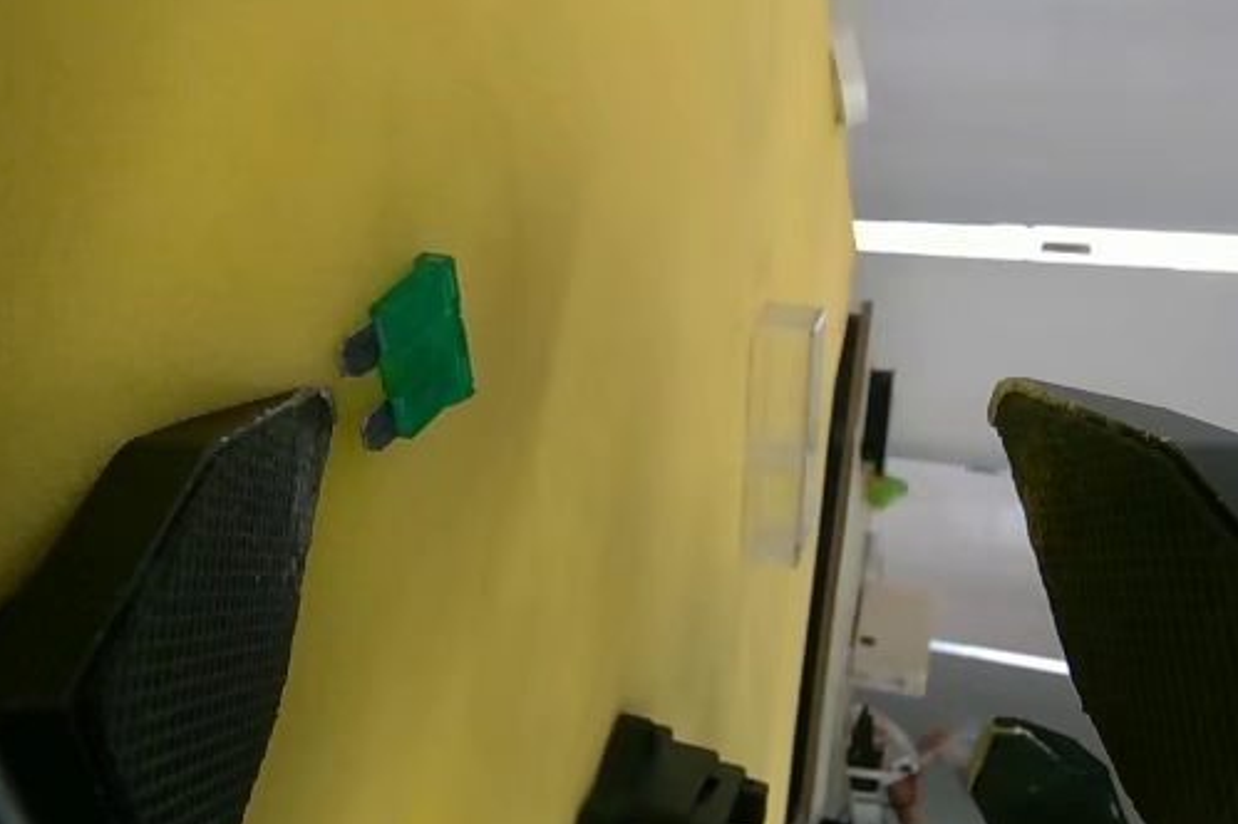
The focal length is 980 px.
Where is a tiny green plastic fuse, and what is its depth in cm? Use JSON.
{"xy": [423, 346], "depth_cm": 11.4}
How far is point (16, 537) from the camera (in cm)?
6.7
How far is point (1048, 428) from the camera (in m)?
0.089
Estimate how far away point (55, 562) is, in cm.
6.4
